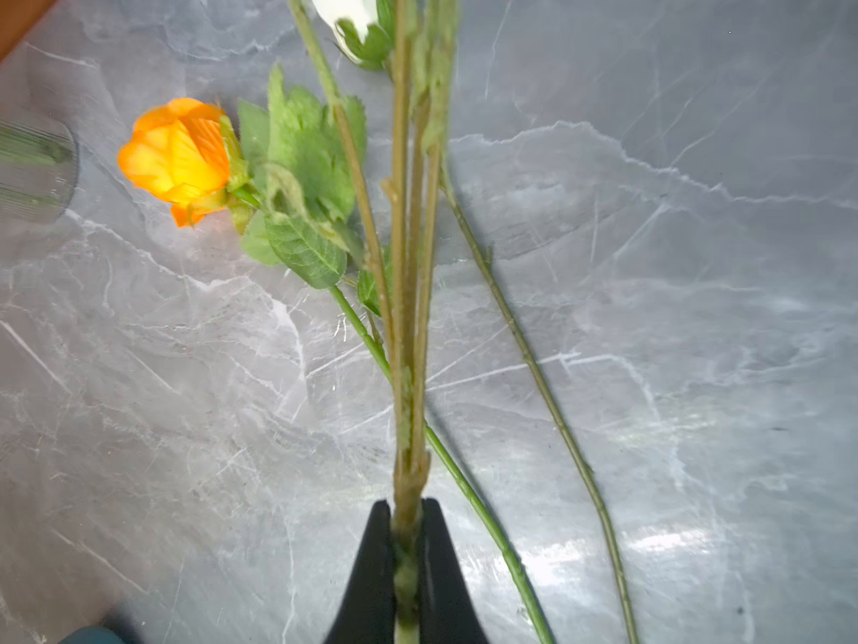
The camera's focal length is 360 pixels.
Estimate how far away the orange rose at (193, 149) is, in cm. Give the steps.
Actual span ~ 5.7 cm
Edges: (152, 194), (219, 123)
Span in the image = sqrt((219 - 152)**2 + (194 - 123)**2) = 98 px
Depth = focal length * actual span / span in the image = 360 * 5.7 / 98 = 20.9 cm
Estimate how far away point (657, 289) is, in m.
0.162
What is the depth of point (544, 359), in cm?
17.8
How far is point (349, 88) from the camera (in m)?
0.220
